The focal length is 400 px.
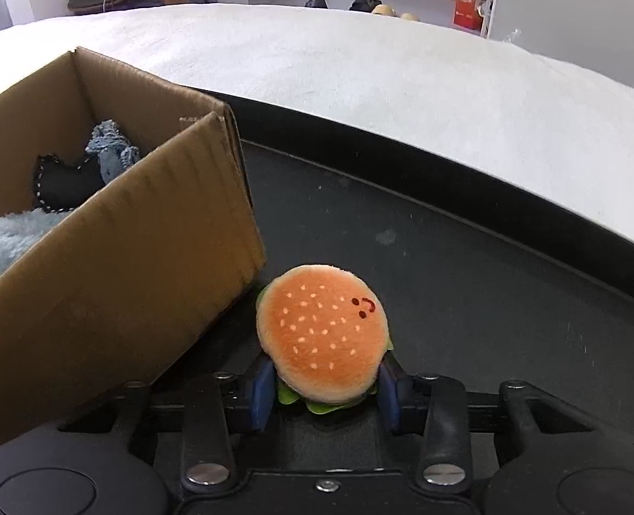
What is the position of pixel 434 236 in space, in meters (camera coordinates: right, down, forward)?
(0.073, -0.013, 0.243)

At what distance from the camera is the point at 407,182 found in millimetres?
265

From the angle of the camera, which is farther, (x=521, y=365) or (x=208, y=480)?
(x=521, y=365)

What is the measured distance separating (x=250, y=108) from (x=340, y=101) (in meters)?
0.106

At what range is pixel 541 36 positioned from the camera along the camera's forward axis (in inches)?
42.53

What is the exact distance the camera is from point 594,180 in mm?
287

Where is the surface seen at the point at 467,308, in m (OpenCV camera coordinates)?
(0.083, 0.028, 0.210)

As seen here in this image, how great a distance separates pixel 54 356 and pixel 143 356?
4.4 centimetres

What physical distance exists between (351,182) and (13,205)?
0.235 metres

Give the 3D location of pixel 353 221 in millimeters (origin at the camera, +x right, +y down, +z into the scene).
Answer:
(23, -23, 253)

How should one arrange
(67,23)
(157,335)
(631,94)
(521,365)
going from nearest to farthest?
(157,335) < (521,365) < (631,94) < (67,23)

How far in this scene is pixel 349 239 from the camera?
0.244 m

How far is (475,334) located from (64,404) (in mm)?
196

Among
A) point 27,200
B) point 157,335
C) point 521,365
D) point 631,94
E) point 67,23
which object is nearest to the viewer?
point 157,335

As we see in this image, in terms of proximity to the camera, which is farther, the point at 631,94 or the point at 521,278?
the point at 631,94

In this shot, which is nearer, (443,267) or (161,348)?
(161,348)

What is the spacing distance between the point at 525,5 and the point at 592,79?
36.27 inches

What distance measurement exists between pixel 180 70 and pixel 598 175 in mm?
480

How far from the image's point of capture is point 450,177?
24.5cm

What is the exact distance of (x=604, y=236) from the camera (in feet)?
0.657

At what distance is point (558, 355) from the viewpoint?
0.612 feet

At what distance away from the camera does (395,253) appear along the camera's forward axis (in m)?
0.236

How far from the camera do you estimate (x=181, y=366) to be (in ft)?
0.623
